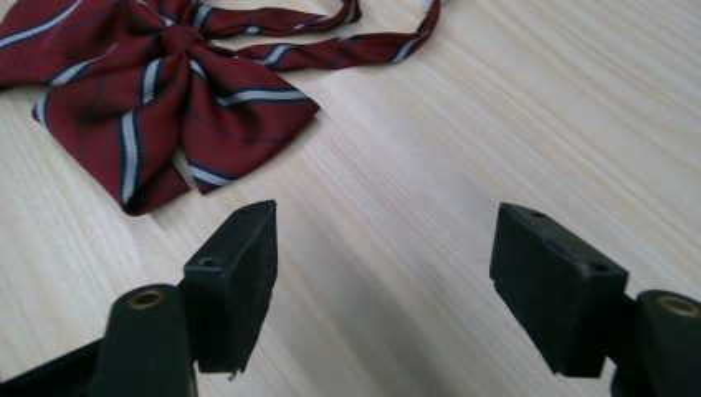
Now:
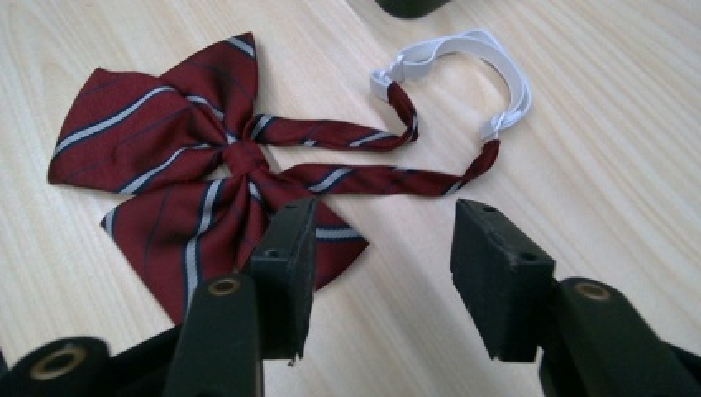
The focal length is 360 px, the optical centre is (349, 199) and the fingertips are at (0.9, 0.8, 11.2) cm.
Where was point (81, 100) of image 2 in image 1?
[17, 8]
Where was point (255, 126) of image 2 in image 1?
[195, 15]
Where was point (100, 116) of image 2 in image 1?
[34, 21]
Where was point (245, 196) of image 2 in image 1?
[186, 70]
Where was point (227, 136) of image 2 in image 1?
[165, 20]
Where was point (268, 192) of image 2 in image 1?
[212, 66]
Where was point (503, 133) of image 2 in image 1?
[443, 5]
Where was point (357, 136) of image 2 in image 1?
[299, 21]
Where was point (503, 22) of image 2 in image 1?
out of view
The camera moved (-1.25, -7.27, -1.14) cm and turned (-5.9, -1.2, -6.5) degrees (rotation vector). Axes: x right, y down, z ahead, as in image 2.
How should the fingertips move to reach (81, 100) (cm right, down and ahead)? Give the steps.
In image 1: (17, 8)
Lens distortion: small
With the camera's turn undone = (17, 8) rotated by (5.9, 1.2, 6.5) degrees = (36, -77)
Disparity in y = -77 − 100 = -177 px
Pixels from centre = -77 − 199 = -276 px
Depth = (focal length × move down − pixels from centre × move ahead) ÷ disparity = (360 × (-7.27) − (-276) × (-1.14)) ÷ (-177) = (-2617.2 − 314.64) ÷ (-177) = -2931.84 ÷ (-177) = 16.6 cm
Right of the camera = (x − centre x) × depth ÷ focal length = (81 − 349) × 16.6 ÷ 360 = -12.4 cm
Down from the camera = (y − centre y) × depth ÷ focal length = (100 − 199) × 16.6 ÷ 360 = -4.6 cm
From the fingertips = (right, down, depth) − fingertips = (-12.4, -4.6, 16.6) − (0.9, 0.8, 11.2) = (-13.3, -5.4, 5.4) cm
Between the fingers? no
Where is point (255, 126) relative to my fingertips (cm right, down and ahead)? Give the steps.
In image 1: (195, 15)
Lens distortion: small
With the camera's turn undone = (195, 15) rotated by (5.9, 1.2, 6.5) degrees = (219, -50)
Disparity in y = -50 − 126 = -176 px
Pixels from centre = -50 − 199 = -249 px
Depth = (focal length × move down − pixels from centre × move ahead) ÷ disparity = (360 × (-7.27) − (-249) × (-1.14)) ÷ (-176) = (-2617.2 − 283.86) ÷ (-176) = -2901.06 ÷ (-176) = 16.5 cm
Right of the camera = (x − centre x) × depth ÷ focal length = (255 − 349) × 16.5 ÷ 360 = -4.3 cm
Down from the camera = (y − centre y) × depth ÷ focal length = (126 − 199) × 16.5 ÷ 360 = -3.3 cm
From the fingertips = (right, down, depth) − fingertips = (-4.3, -3.3, 16.5) − (0.9, 0.8, 11.2) = (-5.2, -4.1, 5.3) cm
Between the fingers? no
